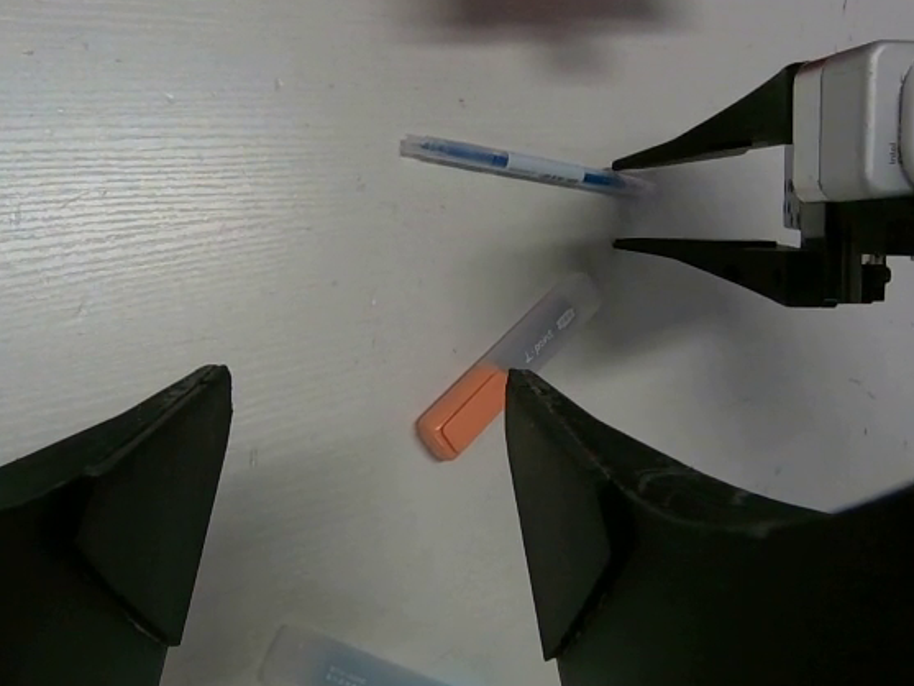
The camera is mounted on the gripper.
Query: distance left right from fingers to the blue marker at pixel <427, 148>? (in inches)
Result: Right by 0.9 in
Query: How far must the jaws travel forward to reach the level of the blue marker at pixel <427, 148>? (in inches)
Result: About 6.4 in
